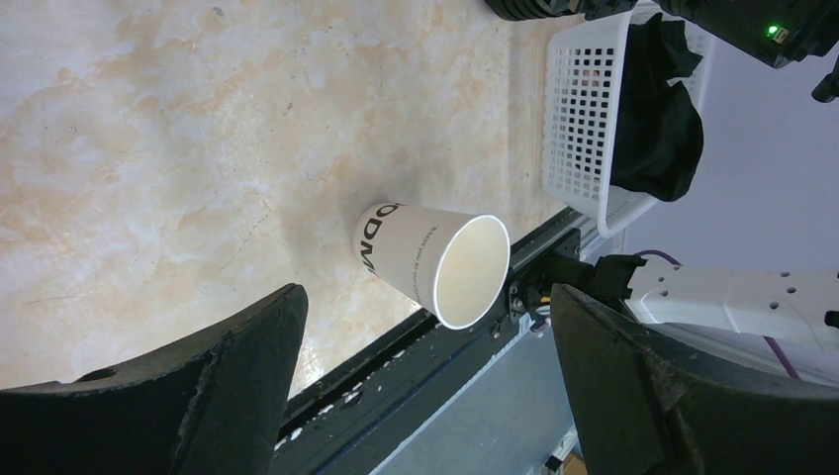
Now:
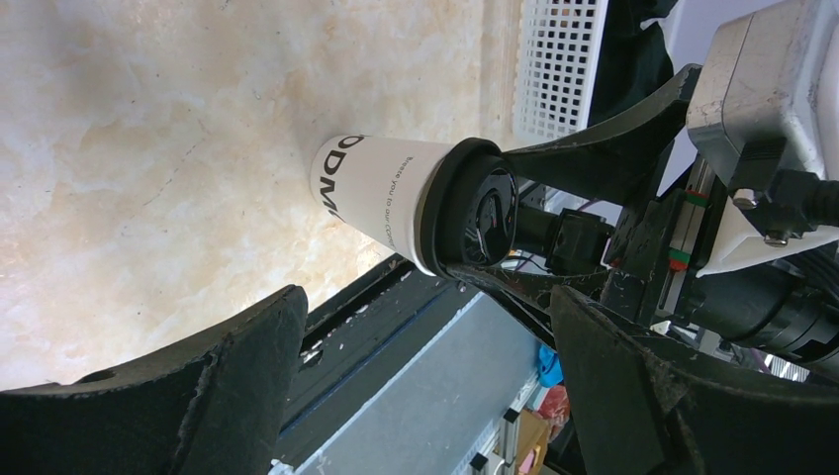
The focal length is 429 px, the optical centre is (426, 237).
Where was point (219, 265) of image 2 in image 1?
hidden
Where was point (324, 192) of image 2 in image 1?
[363, 254]
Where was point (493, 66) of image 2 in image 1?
[520, 131]
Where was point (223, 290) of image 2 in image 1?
hidden
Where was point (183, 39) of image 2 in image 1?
[254, 140]
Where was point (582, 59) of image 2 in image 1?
[601, 124]
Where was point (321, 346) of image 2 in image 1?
[361, 388]
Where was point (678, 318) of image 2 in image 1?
hidden
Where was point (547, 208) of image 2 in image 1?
[582, 256]
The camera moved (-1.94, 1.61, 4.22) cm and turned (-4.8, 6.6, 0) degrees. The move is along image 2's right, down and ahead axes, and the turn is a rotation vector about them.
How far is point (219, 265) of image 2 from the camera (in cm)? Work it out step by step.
Match in image 1: hidden, so can't triangulate
Depth by eye ≈ 27.8 cm
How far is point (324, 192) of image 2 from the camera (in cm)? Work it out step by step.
Match in image 1: (363, 254)
Lens distortion: small
With the camera's turn undone = (363, 254) rotated by (4.8, -6.6, 0) degrees = (311, 218)
Parallax in y = 218 - 192 = 26 px
Pixels from centre = 218 - 237 = -19 px
Depth = (focal length · move down - pixels from centre · move ahead) / parallax = (429 · 1.61 - (-19) · 4.22) / 26 = (690.69 - (-80.18)) / 26 = 770.87 / 26 = 29.6 cm
